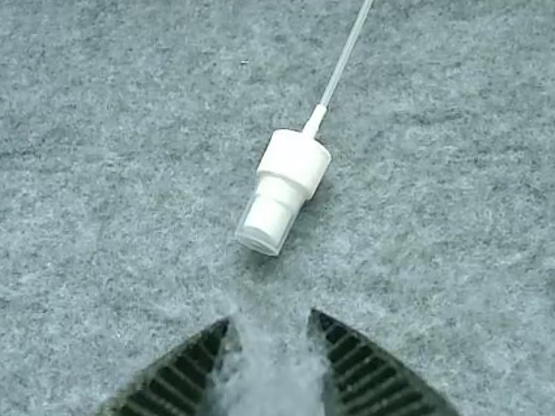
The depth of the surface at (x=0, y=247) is 22.8 cm.
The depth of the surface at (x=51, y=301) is 21.7 cm.
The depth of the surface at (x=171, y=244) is 22.0 cm.
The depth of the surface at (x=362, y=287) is 20.6 cm.
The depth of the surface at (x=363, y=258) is 21.0 cm.
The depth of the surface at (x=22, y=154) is 24.3 cm.
